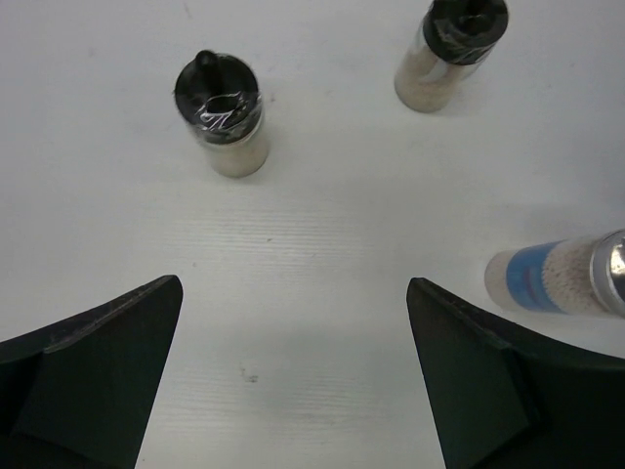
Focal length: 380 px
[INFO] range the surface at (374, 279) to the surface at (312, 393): 12.0 cm
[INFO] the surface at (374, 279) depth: 36.8 cm
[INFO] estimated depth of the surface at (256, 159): 35.5 cm
